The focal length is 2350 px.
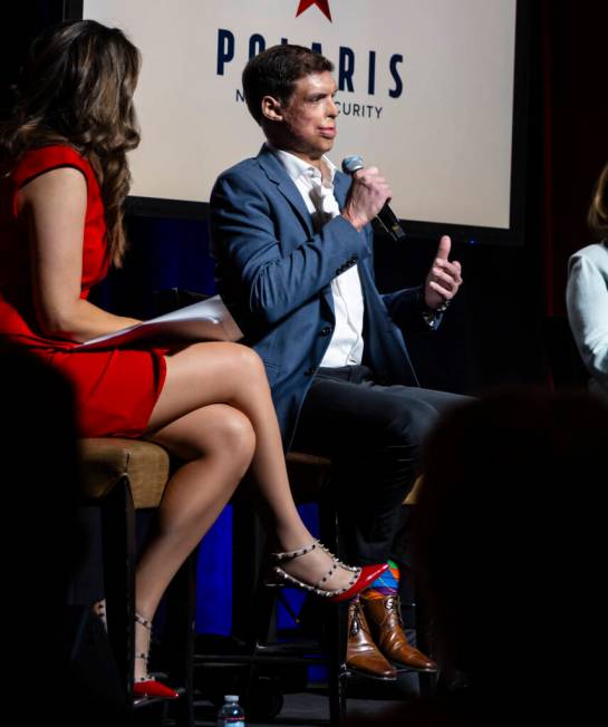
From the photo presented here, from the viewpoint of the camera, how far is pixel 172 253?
6.58 metres

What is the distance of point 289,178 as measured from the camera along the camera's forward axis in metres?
5.02

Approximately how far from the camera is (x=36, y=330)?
4.01 m

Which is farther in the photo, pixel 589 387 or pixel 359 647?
pixel 589 387

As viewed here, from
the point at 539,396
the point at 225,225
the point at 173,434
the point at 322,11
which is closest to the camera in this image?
the point at 539,396

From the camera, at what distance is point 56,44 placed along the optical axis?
4.18 metres

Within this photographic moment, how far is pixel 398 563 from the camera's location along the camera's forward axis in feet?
17.2

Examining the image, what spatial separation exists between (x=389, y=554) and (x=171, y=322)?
126 cm

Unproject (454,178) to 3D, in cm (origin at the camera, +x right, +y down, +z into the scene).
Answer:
(44, -54, 688)

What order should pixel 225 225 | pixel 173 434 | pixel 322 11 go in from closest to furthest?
pixel 173 434, pixel 225 225, pixel 322 11

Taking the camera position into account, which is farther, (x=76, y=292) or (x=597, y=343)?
(x=597, y=343)

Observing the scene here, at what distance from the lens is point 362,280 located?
5.19 m

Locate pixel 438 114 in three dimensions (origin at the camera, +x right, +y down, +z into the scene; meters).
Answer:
(0.39, -0.72, 6.84)

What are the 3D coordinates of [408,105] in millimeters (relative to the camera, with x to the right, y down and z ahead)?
(300, -740, 6746)

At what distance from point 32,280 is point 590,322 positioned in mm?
1835

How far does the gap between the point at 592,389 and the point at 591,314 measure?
224mm

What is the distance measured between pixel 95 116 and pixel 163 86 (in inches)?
72.7

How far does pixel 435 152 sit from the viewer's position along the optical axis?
683cm

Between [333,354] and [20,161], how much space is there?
1133mm

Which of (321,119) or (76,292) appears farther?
(321,119)

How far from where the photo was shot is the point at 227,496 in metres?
4.04

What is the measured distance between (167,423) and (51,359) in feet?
0.76

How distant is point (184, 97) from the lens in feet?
19.9
